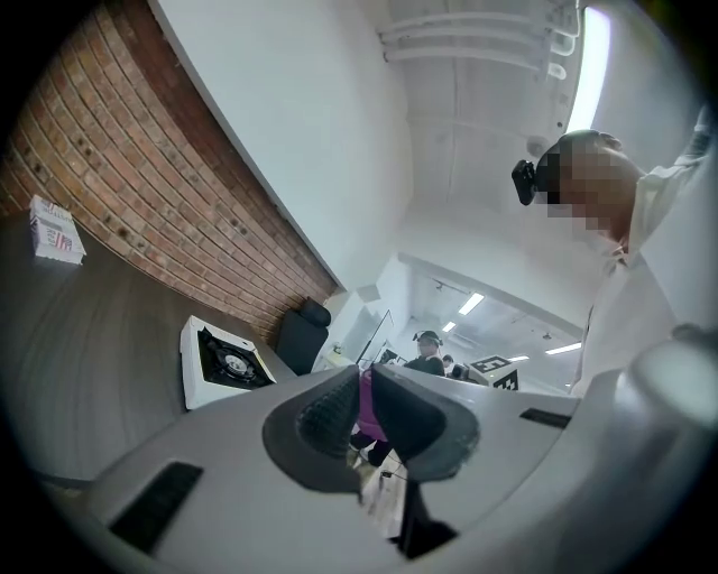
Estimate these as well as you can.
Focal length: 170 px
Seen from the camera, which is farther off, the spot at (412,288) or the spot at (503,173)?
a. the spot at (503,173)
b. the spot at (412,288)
b

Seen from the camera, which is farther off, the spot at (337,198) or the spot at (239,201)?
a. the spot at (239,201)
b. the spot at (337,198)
b

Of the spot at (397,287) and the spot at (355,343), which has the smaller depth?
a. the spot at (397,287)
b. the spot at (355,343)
b

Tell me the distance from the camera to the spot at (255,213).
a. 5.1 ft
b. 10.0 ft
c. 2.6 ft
c

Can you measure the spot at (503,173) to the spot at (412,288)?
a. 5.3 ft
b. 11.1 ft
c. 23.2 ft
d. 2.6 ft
b

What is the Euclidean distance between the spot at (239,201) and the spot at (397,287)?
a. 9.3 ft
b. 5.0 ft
a

